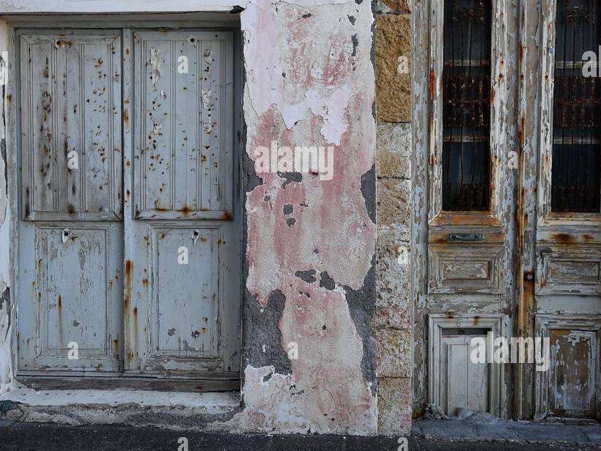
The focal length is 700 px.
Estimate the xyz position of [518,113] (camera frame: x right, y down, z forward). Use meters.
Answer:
(1.21, -0.62, 3.90)

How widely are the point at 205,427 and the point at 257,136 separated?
5.32 ft

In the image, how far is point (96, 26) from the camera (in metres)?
4.02

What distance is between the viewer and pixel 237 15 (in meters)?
3.88

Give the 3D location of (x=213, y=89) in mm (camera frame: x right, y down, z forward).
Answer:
(-502, -783, 4031)

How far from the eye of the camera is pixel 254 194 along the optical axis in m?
3.83

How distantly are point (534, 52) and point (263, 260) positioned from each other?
74.5 inches

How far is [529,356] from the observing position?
4005 mm

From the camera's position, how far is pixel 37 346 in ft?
13.8

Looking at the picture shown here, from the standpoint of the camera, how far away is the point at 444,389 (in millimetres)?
4049

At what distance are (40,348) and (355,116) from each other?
230cm

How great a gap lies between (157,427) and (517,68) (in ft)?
9.21

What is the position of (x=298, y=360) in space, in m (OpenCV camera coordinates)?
(-0.01, 0.73, 3.86)

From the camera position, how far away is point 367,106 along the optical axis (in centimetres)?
376

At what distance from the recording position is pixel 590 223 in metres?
3.91

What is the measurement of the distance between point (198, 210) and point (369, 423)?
1.53 metres

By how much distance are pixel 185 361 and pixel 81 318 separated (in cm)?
67

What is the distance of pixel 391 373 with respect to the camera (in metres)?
3.85
